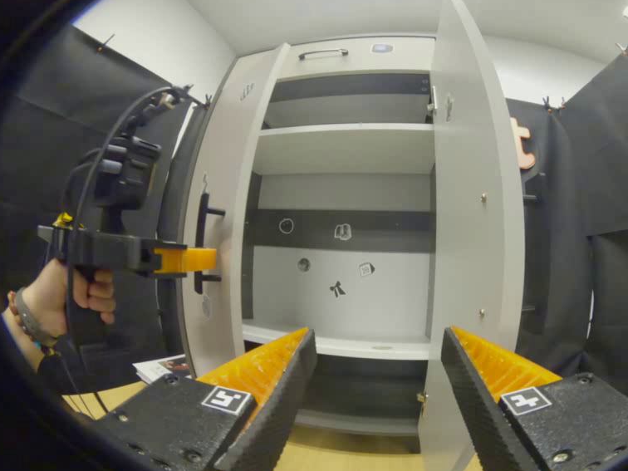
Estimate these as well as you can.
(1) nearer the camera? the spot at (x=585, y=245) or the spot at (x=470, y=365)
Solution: spot at (x=470, y=365)
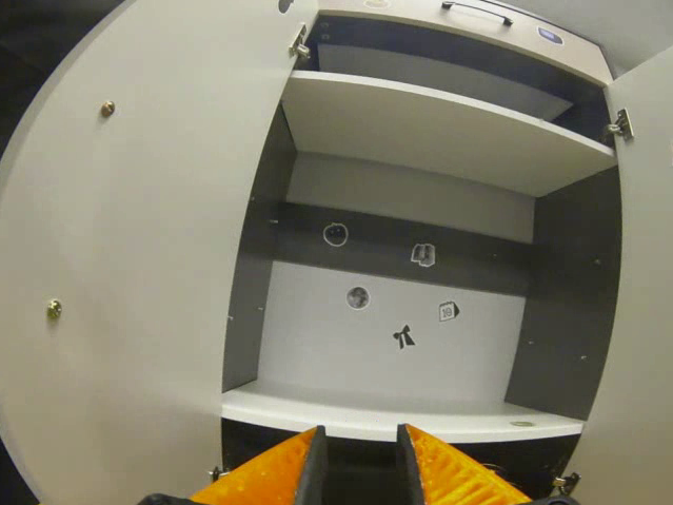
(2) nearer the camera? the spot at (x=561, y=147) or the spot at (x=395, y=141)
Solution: spot at (x=561, y=147)
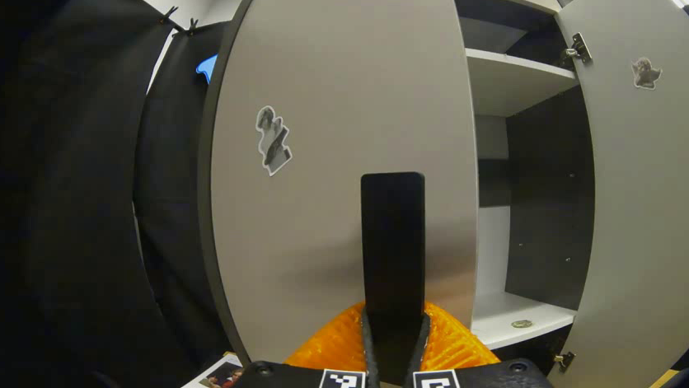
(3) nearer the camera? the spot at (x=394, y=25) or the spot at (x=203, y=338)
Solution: spot at (x=394, y=25)
